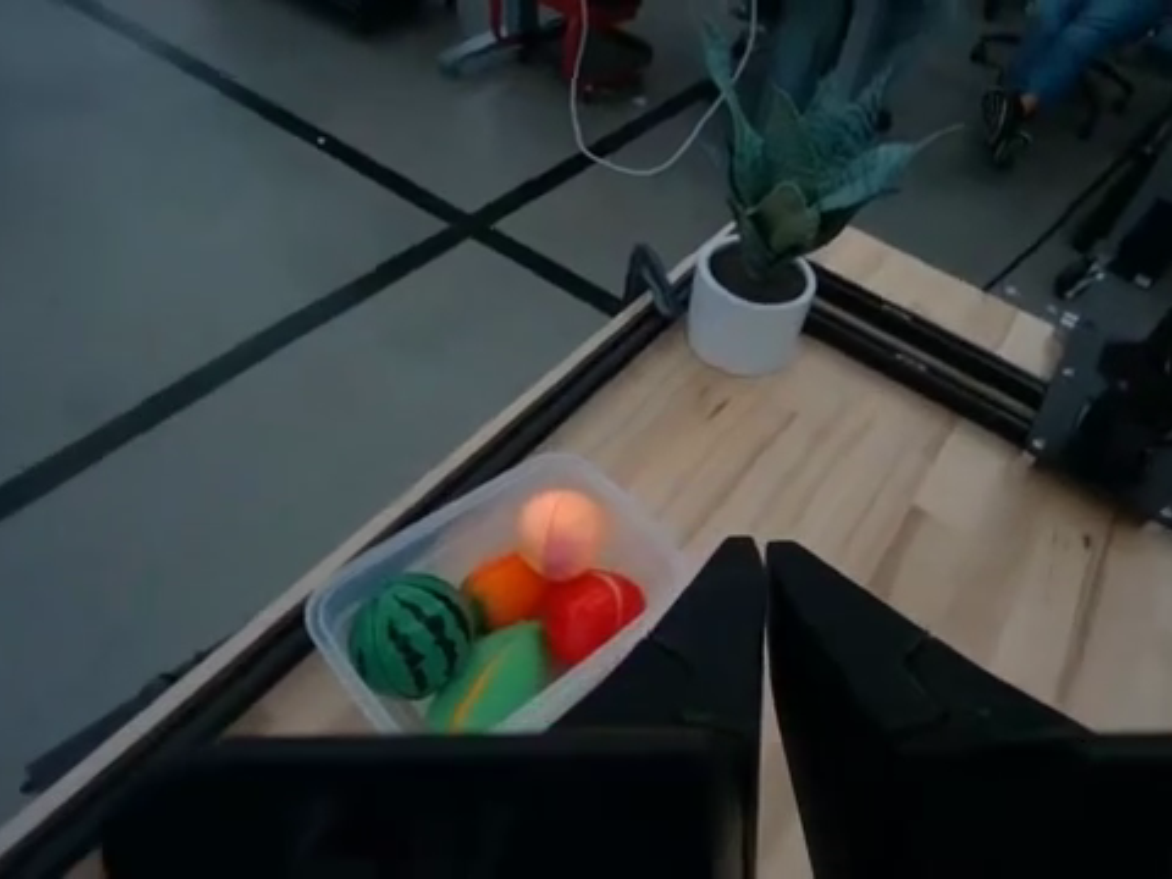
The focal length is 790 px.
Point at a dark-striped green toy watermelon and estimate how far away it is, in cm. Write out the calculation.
Position in the image: (408, 645)
Edges: (374, 598), (450, 674)
Size in the image = √((450 - 374)² + (674 - 598)²) = 107 px
Real size ≈ 5.2 cm
Depth = focal length · real size / size in the image = 790 · 5.2 / 107 = 38.4 cm
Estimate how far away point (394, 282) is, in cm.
196.9
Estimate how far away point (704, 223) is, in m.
2.38
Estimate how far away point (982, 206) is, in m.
2.70
